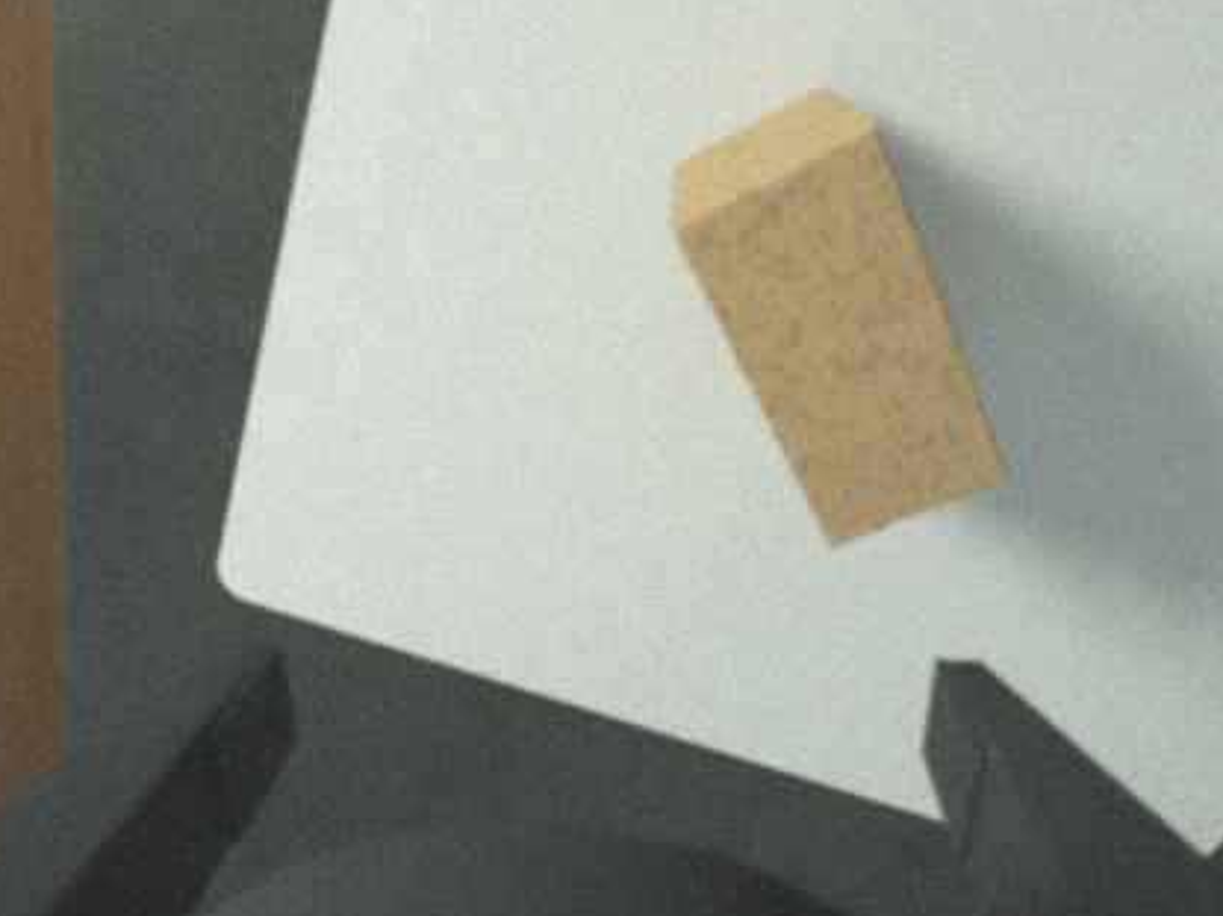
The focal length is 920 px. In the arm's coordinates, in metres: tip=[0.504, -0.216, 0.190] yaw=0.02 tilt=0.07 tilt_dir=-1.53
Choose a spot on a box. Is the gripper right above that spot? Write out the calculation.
Box: pixel (835, 316)
Where the gripper would land: (646, 348)
Error right in the image ~ 0.041 m
Error up in the image ~ 0.033 m
Image right, in the arm's axes = (cos(yaw), sin(yaw)) = (cos(0.02), sin(0.02)) = (1.000, 0.020)
Image up, in the arm's axes = (-sin(yaw), cos(yaw)) = (-0.020, 1.000)
Move = error right * image right + error up * image up = 0.041 * (1.000, 0.020) + 0.033 * (-0.020, 1.000) = (0.040, 0.034) m
New position = tip + move = (0.504, -0.216) + (0.040, 0.034) = (0.544, -0.182) m
Length of the move = sqrt(0.040**2 + 0.034**2) = 0.052 m
Lined up (within 0.02 m)? 0.052 >= 0.02, so no
